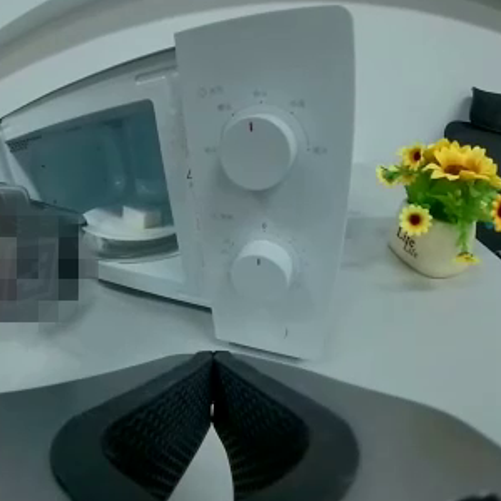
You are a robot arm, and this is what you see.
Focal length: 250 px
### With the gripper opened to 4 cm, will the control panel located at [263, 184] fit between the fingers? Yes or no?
no

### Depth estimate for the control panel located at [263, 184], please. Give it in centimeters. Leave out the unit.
12.3

